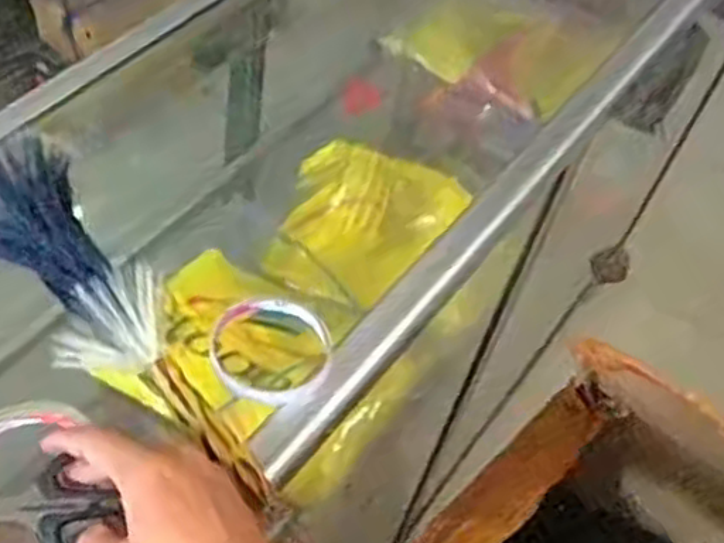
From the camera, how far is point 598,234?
210.7 centimetres

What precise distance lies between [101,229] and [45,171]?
374mm

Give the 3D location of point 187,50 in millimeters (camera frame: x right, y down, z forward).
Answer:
(-191, -236, 988)

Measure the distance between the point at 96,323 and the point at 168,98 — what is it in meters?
0.48

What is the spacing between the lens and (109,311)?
0.57 metres

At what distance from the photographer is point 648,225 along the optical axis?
6.909 ft

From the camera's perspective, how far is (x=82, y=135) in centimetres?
95.8

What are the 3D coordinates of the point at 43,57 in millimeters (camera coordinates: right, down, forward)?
(-727, -483, 2046)

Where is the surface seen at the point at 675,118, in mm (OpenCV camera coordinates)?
(607, -295, 1896)

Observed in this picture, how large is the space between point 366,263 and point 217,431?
0.41m

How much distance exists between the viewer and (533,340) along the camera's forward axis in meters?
2.15

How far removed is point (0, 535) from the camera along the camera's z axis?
0.48m

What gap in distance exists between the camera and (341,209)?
3.048 feet

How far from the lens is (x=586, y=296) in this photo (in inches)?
84.44

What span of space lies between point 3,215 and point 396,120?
2.456 ft

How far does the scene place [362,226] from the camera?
0.93 metres
